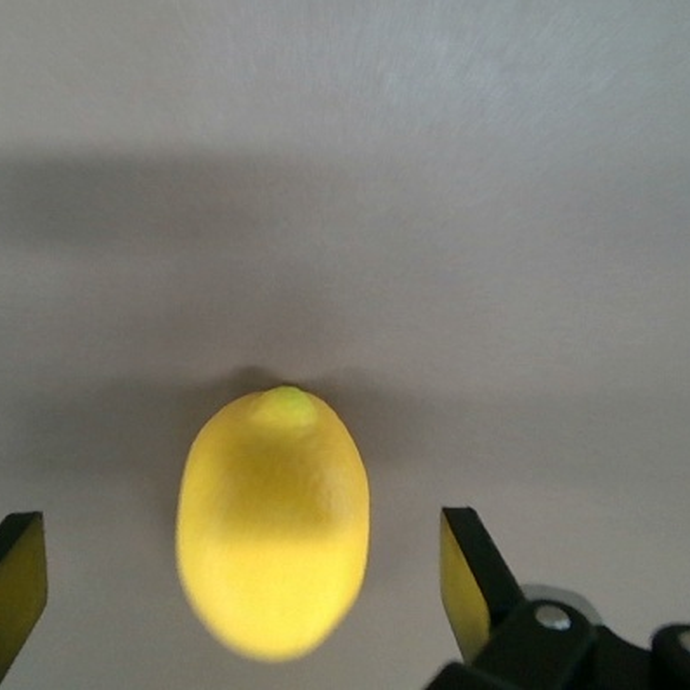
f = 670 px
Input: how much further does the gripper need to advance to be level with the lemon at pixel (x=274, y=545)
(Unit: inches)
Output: That'd be 0.9 in.
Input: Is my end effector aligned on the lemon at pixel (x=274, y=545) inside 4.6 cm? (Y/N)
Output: Y
